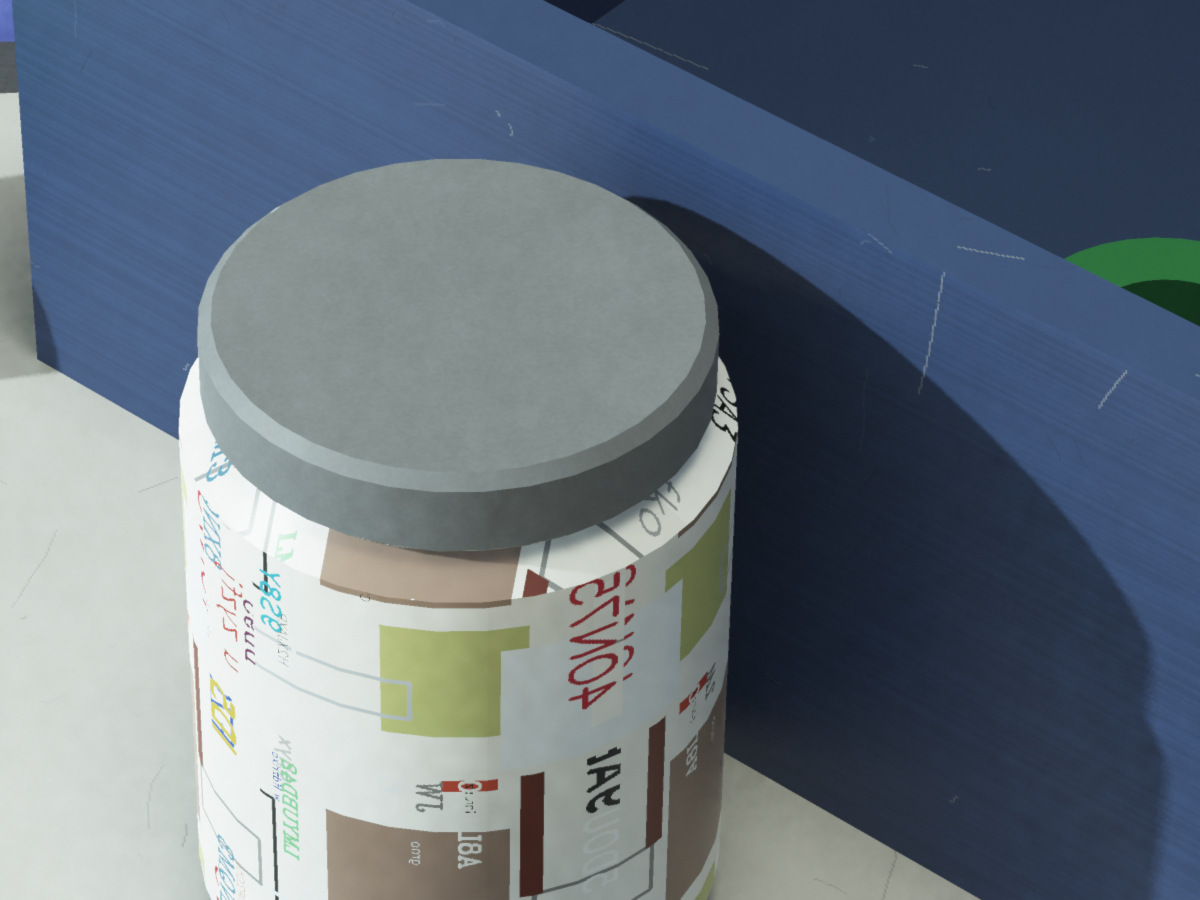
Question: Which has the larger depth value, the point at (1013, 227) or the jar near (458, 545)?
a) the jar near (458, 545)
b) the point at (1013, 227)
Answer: b) the point at (1013, 227)

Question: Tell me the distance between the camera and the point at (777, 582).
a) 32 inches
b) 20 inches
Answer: a) 32 inches

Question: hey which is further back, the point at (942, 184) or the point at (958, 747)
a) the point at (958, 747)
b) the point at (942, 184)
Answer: b) the point at (942, 184)

